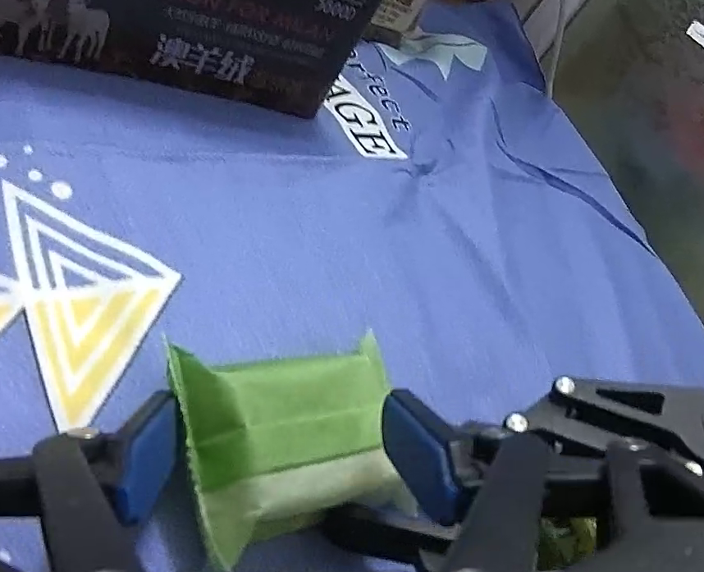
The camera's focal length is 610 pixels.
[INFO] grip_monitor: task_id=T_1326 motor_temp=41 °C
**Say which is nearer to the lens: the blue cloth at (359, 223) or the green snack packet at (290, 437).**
The green snack packet

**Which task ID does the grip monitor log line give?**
The log line gives the task ID T_1326.

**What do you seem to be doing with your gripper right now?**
Grasping a small wrapped packet

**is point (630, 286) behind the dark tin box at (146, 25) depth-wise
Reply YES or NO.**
YES

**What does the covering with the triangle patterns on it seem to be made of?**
It seems to be made of fabric.

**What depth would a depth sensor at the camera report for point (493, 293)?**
~29.2 centimeters

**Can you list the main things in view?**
Green packet, dark box, blue patterned cloth, gripper fingers

